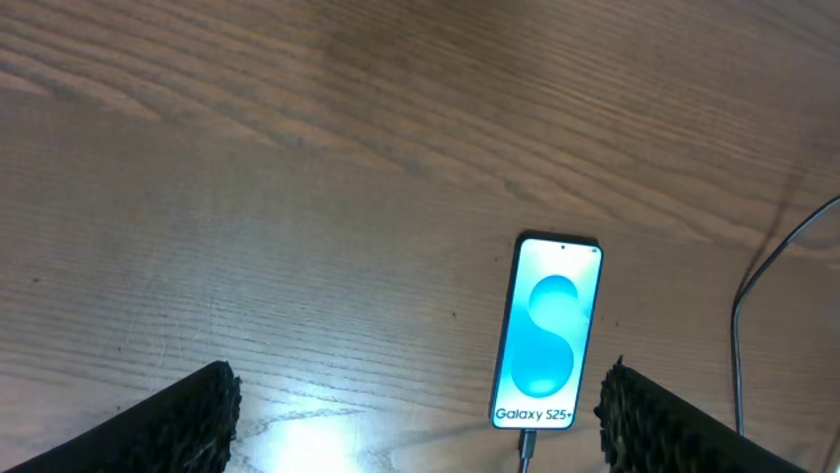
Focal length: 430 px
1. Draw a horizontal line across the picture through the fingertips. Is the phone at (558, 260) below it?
no
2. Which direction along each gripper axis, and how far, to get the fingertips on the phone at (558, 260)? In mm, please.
right 106 mm, then down 92 mm, then forward 223 mm
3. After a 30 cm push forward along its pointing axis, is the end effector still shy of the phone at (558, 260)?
no
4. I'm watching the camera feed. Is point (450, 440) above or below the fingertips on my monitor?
below
